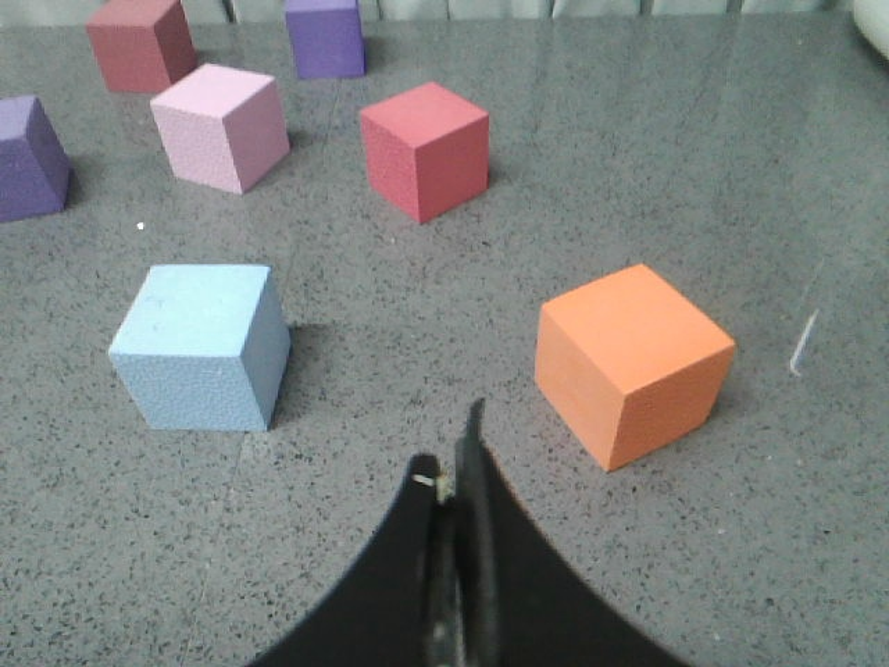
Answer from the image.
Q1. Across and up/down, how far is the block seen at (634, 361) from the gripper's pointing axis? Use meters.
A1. The gripper should go 0.077 m to the right and 0.047 m down.

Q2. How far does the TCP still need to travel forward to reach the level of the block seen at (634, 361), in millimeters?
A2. 165 mm.

